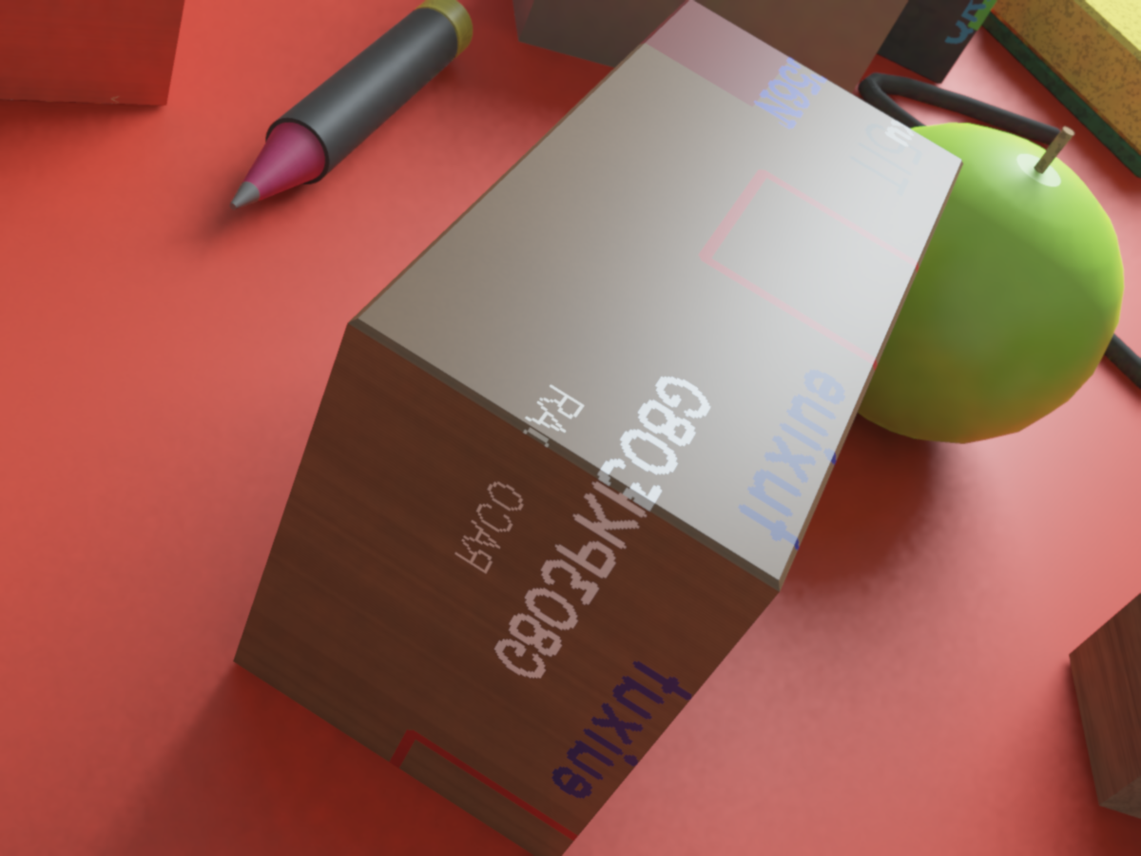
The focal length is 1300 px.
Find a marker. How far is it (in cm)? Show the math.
Location: (356, 100)
Opposite edges: (324, 81), (370, 133)
Span in the image = √((370 − 324)² + (133 − 81)²) = 69 px
Actual span ≈ 1.5 cm
Depth = focal length × actual span ÷ span in the image = 1300 × 1.5 ÷ 69 = 28.3 cm
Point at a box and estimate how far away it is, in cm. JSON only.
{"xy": [594, 427], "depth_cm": 15.6}
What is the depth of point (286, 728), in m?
0.202
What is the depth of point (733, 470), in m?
0.160
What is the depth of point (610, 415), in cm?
15.8
